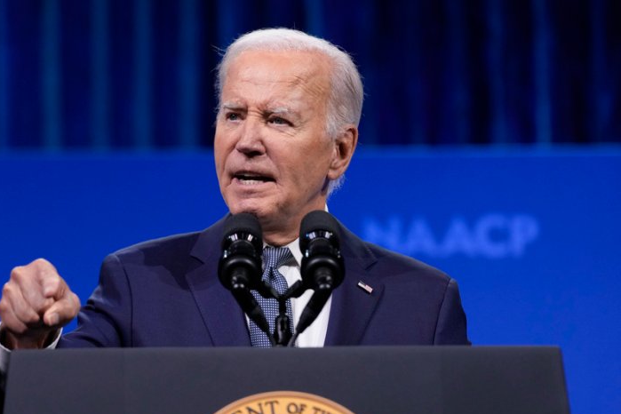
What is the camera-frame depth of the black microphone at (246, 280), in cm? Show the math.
Opposite edges: (252, 213), (266, 336)
Physical span across the view: about 12.2 cm
Span in pixels = sqrt((266 - 252)^2 + (336 - 213)^2) = 124 px
Focal length: about 6260 px
Depth = focal length * physical span / span in pixels = 6260 * 12.2 / 124 = 615.9 cm
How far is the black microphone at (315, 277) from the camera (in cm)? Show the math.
Opposite edges: (307, 213), (294, 345)
Physical span across the view: about 13.1 cm
Span in pixels = sqrt((307 - 294)^2 + (345 - 213)^2) = 133 px
Depth = focal length * physical span / span in pixels = 6260 * 13.1 / 133 = 616.6 cm
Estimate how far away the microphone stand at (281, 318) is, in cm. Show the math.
Opposite edges: (293, 283), (293, 345)
Physical span across the view: about 6.0 cm
Span in pixels = 345 - 283 = 62 px
Depth = focal length * physical span / span in pixels = 6260 * 6.0 / 62 = 605.8 cm
